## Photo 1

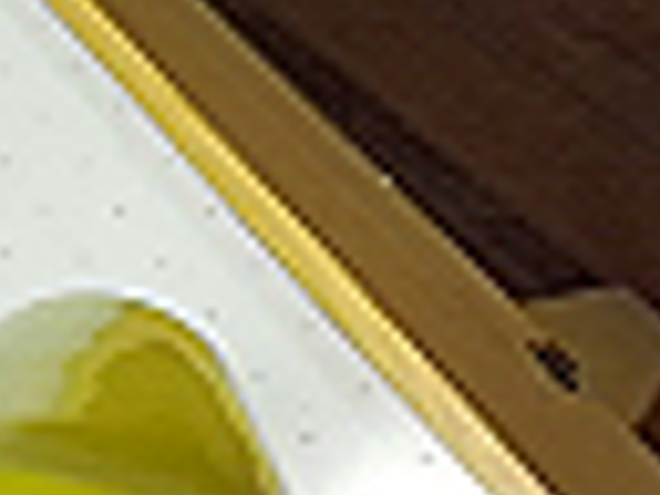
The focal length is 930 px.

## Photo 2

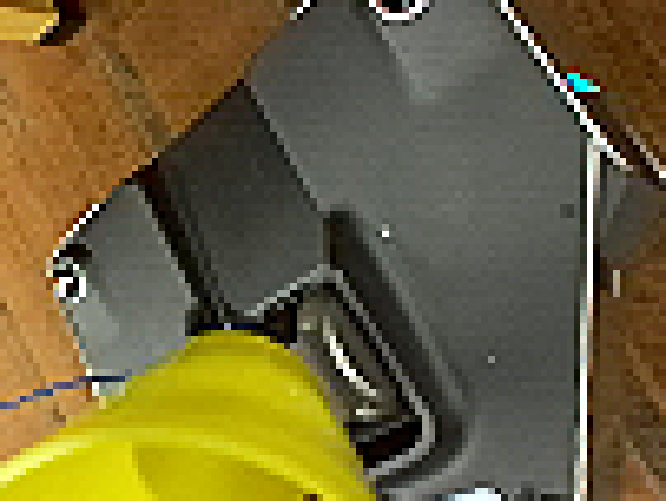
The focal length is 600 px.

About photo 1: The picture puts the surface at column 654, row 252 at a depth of ninety-seven centimetres.
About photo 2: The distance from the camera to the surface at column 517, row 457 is fifty-one centimetres.
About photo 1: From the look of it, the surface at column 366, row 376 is thirty centimetres from the camera.
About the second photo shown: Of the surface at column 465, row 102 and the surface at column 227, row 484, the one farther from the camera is the surface at column 465, row 102.
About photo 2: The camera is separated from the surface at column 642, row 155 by fifty-two centimetres.
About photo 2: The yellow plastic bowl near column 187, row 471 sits fifteen centimetres from the camera.
